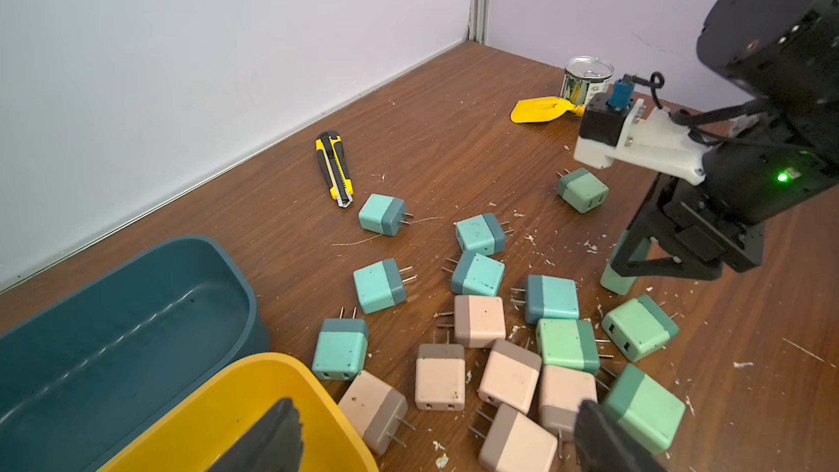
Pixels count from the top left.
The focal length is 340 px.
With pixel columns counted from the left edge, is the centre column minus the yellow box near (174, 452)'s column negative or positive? positive
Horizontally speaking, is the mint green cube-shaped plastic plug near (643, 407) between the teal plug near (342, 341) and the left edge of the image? no
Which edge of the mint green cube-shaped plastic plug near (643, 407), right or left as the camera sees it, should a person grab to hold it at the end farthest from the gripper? right
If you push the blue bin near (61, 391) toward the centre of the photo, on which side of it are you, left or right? left
